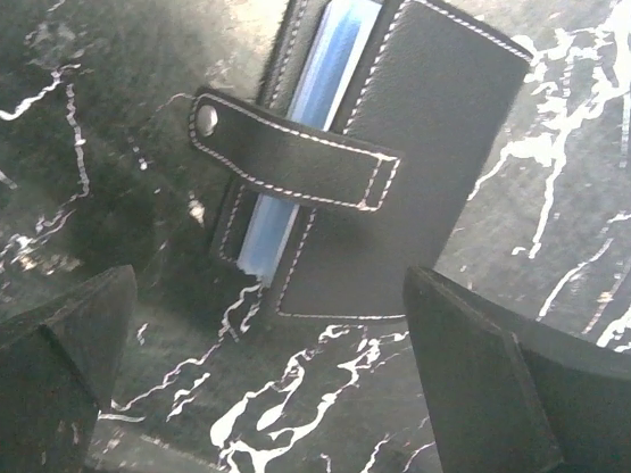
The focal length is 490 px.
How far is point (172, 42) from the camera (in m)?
0.156
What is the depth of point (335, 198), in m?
0.154
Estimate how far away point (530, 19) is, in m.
0.172
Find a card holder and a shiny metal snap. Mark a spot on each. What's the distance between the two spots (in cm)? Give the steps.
Card holder: at (379, 175), depth: about 15.8 cm
Shiny metal snap: at (205, 124), depth: about 16.1 cm
Offset across the image: about 5.8 cm
Depth offset = 16.1 - 15.8 = 0.3 cm
Distance = sqrt(offset across the image^2 + depth offset^2) = sqrt(5.8^2 + 0.3^2) = 5.8 cm
